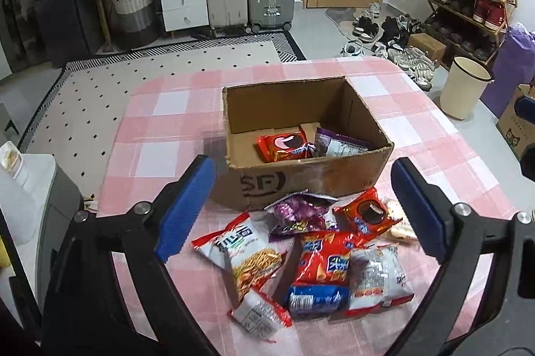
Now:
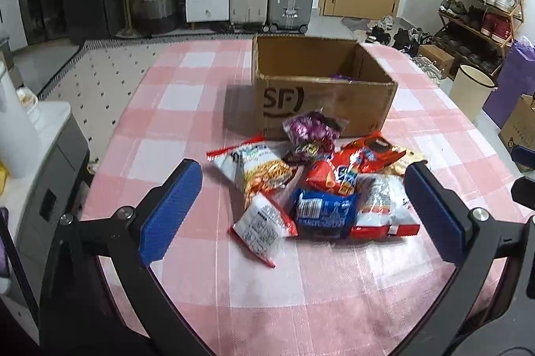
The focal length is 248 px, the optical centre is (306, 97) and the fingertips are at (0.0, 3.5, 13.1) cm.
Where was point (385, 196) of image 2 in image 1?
[379, 278]
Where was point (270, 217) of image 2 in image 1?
[265, 313]
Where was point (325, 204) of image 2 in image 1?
[316, 300]
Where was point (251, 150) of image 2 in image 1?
[236, 239]
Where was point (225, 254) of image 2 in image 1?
[229, 335]
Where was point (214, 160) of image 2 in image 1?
[200, 249]
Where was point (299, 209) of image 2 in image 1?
[292, 304]
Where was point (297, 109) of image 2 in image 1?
[279, 188]
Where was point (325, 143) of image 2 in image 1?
[314, 220]
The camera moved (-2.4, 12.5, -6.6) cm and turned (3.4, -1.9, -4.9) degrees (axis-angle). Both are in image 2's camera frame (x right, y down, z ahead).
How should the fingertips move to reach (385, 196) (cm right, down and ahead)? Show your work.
Match in image 1: (379, 278)
Lens distortion: too large to triangulate
Estimated depth ~ 29.2 cm
Right of the camera ~ 10.3 cm
Down from the camera ~ 12.9 cm
Offset = (right, down, depth) - fingertips = (10.3, 12.9, 29.2) - (0.0, 3.5, 13.1) = (10.3, 9.4, 16.1) cm
Is that point where the fingertips would close? no
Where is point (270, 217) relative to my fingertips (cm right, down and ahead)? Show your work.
Match in image 1: (265, 313)
Lens distortion: too large to triangulate
Estimated depth ~ 25.7 cm
Right of the camera ~ -4.0 cm
Down from the camera ~ 13.6 cm
Offset = (right, down, depth) - fingertips = (-4.0, 13.6, 25.7) - (0.0, 3.5, 13.1) = (-4.0, 10.1, 12.6) cm
Is that point where the fingertips would close? no
